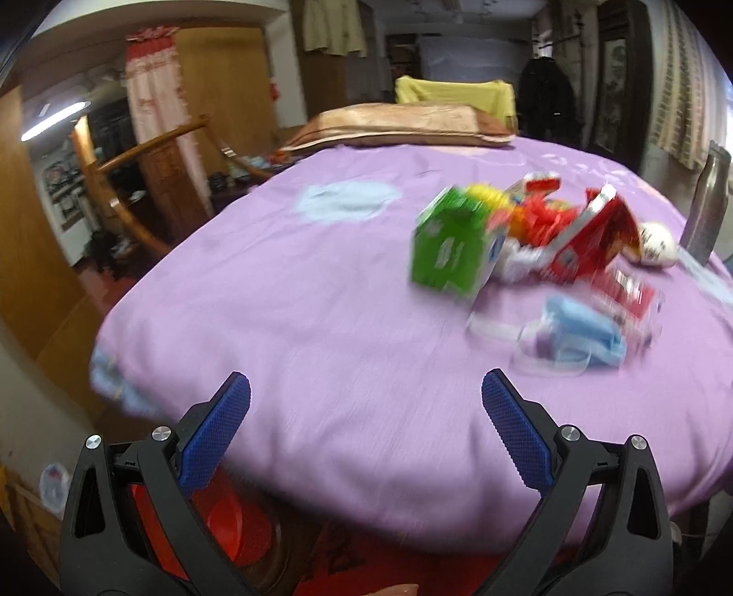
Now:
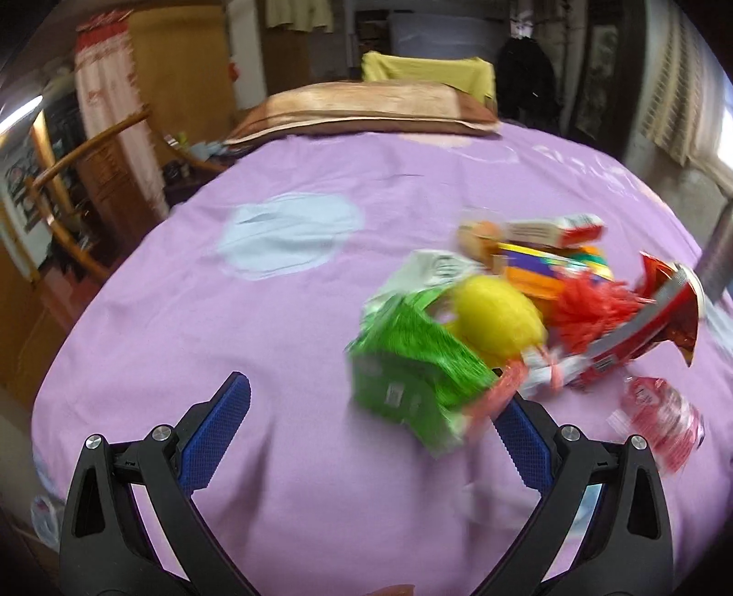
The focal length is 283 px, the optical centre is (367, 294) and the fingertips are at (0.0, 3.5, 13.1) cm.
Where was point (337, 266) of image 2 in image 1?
[384, 217]
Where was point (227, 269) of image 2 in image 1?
[304, 220]
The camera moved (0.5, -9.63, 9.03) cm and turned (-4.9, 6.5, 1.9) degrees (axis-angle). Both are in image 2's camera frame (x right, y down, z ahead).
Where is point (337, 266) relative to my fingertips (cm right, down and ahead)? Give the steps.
Match in image 1: (384, 217)
Lens distortion: small
With the camera's turn undone = (384, 217) rotated by (4.9, -6.5, -1.9) degrees = (349, 190)
Parallax in y = 190 − 266 = -76 px
Pixels from centre = 190 − 294 = -104 px
Depth = (focal length × move down − pixels from centre × move ahead) / parallax = (283 × (-9.63) − (-104) × 9.03) / (-76) = (-2725.29 − (-939.12)) / (-76) = -1786.17 / (-76) = 23.5 cm
Right of the camera = (x − centre x) × depth / focal length = (337 − 367) × 23.5 / 283 = -2.5 cm
Down from the camera = (y − centre y) × depth / focal length = (266 − 294) × 23.5 / 283 = -2.3 cm
From the fingertips = (right, down, depth) − fingertips = (-2.5, -2.3, 23.5) − (0.0, 3.5, 13.1) = (-2.5, -5.8, 10.4) cm
Between the fingers? no
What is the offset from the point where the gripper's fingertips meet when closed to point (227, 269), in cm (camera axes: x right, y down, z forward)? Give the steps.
Match in image 1: (304, 220)
Lens distortion: small
With the camera's turn undone = (304, 220) rotated by (4.9, -6.5, -1.9) degrees = (264, 193)
Parallax in y = 193 − 269 = -76 px
Pixels from centre = 193 − 294 = -101 px
Depth = (focal length × move down − pixels from centre × move ahead) / parallax = (283 × (-9.63) − (-101) × 9.03) / (-76) = (-2725.29 − (-912.03)) / (-76) = -1813.26 / (-76) = 23.9 cm
Right of the camera ≈ -13.0 cm
Down from the camera ≈ -2.3 cm
From the fingertips = (right, down, depth) − fingertips = (-13.0, -2.3, 23.9) − (0.0, 3.5, 13.1) = (-13.0, -5.8, 10.8) cm
Between the fingers? no
